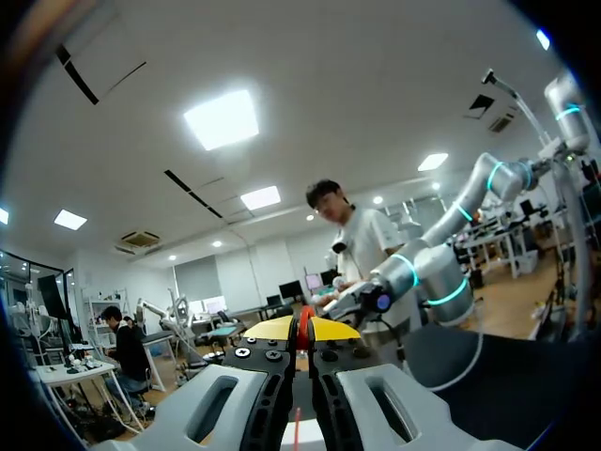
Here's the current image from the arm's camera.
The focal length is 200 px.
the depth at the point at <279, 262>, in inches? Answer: Looks like 203.4 in.
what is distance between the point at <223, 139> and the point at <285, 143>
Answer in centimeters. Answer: About 76.0 cm, straight-line.
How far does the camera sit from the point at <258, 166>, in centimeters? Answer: I'd say 243.6 cm.
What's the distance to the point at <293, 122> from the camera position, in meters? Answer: Estimated at 1.868 m.
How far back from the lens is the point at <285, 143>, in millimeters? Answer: Looks like 2155 mm.
